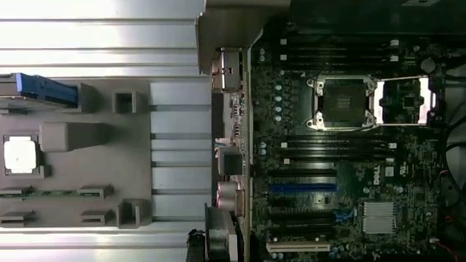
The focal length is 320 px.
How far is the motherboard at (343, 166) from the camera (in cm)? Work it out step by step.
True size: about 30.5 cm
Opposite edges: (338, 260), (351, 36)
Size in the image = sqrt((351 - 338)^2 + (260 - 36)^2) = 224 px
Distance from the camera = focal length * true size / size in the image = 320 * 30.5 / 224 = 43.6 cm
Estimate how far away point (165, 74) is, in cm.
44.3
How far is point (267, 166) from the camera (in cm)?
43.4
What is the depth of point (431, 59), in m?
0.42
